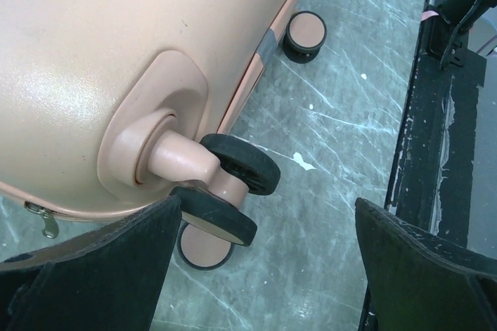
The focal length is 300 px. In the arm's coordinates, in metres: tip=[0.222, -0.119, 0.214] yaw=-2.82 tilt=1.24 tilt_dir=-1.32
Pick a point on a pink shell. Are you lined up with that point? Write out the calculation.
Pink shell: pixel (67, 78)
Going straight down, the gripper lands at: (239, 240)
Error right in the picture: about -0.101 m
Error up in the picture: about 0.055 m
Picture right, in the arm's axes = (cos(yaw), sin(yaw)) = (cos(-2.82), sin(-2.82)) = (-0.949, -0.316)
Picture up, in the arm's axes = (-sin(yaw), cos(yaw)) = (0.316, -0.949)
Move = error right * picture right + error up * picture up = -0.101 * (-0.949, -0.316) + 0.055 * (0.316, -0.949) = (0.113, -0.020) m
New position = tip + move = (0.222, -0.119) + (0.113, -0.020) = (0.335, -0.139) m
Length of the move = sqrt(0.113^2 + (-0.020)^2) = 0.115 m
Lined up (within 0.02 m)? 0.115 >= 0.02, so no
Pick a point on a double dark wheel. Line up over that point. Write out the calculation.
Double dark wheel: pixel (239, 166)
Going straight down, the gripper lands at: (239, 240)
Error right in the picture: about -0.014 m
Error up in the picture: about 0.024 m
Picture right, in the arm's axes = (cos(yaw), sin(yaw)) = (cos(-2.82), sin(-2.82)) = (-0.949, -0.316)
Picture up, in the arm's axes = (-sin(yaw), cos(yaw)) = (0.316, -0.949)
Move = error right * picture right + error up * picture up = -0.014 * (-0.949, -0.316) + 0.024 * (0.316, -0.949) = (0.021, -0.018) m
New position = tip + move = (0.222, -0.119) + (0.021, -0.018) = (0.243, -0.137) m
Length of the move = sqrt(0.021^2 + (-0.018)^2) = 0.028 m
Lined up before the move (within 0.02 m)? 0.028 >= 0.02, so no
